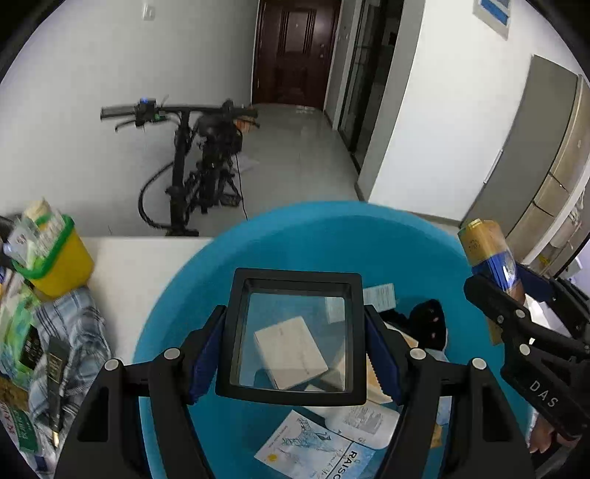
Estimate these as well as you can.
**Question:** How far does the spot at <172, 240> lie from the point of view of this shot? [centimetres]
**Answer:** Around 29.2 centimetres.

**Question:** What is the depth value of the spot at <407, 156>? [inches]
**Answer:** About 48.1 inches.

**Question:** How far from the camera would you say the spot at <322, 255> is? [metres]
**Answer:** About 0.218 metres.

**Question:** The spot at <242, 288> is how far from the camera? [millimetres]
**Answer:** The spot at <242, 288> sits about 113 millimetres away.

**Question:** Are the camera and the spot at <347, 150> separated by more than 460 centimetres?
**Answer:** No.

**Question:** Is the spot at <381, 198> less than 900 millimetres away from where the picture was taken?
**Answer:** No.

